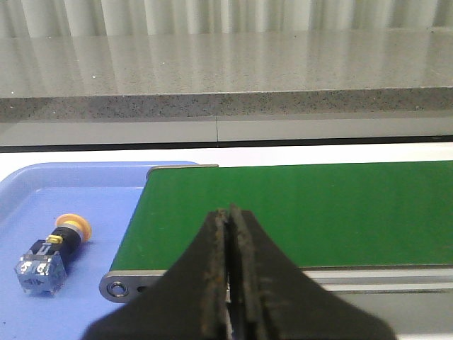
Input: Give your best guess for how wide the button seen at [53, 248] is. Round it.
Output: 4 centimetres
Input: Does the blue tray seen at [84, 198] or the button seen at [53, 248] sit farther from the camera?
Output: the blue tray
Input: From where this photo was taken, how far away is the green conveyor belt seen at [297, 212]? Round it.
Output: 31 centimetres
